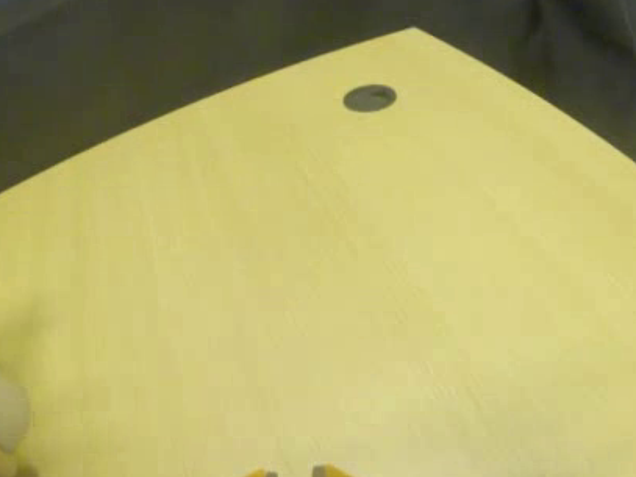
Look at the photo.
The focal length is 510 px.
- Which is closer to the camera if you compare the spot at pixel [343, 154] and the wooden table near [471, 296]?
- The wooden table near [471, 296].
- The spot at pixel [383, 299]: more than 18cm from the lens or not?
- Yes.
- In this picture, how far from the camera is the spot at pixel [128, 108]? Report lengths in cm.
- 61.3cm.
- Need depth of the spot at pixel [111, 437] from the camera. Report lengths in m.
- 0.272m.
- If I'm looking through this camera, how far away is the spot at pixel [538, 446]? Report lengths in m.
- 0.220m.
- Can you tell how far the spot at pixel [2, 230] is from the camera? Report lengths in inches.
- 19.1in.
